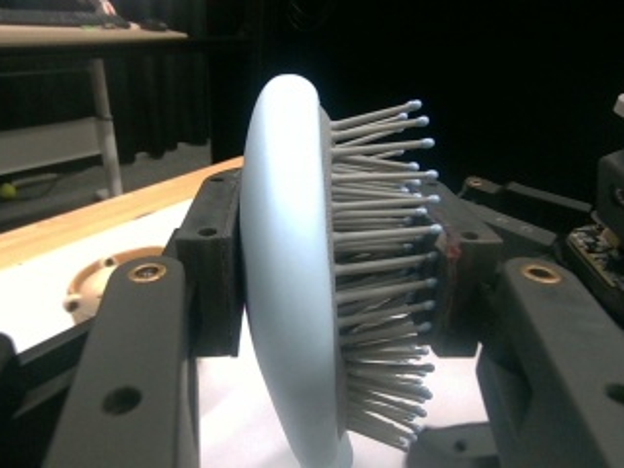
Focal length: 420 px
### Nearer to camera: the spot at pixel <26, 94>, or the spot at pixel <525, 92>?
The spot at pixel <525, 92>.

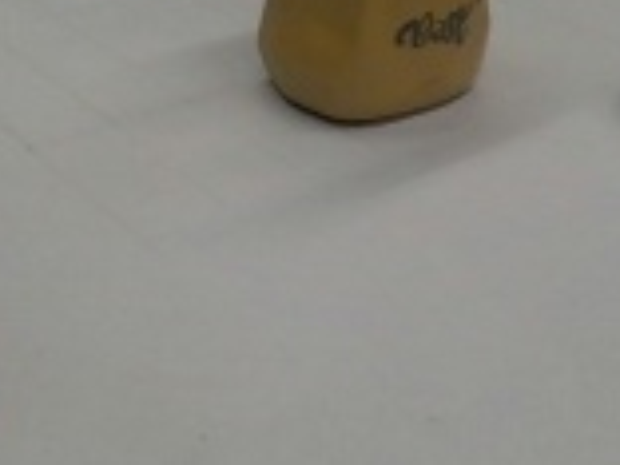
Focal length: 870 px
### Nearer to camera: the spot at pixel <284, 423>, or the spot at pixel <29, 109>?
The spot at pixel <284, 423>.

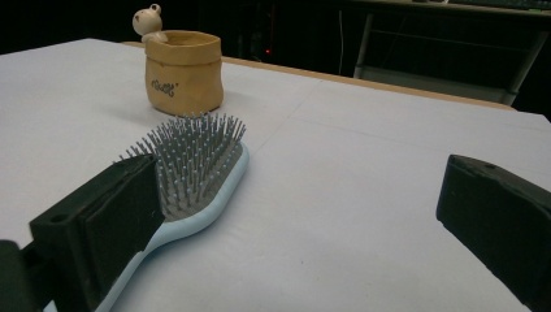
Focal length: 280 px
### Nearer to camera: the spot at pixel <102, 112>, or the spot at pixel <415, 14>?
The spot at pixel <102, 112>.

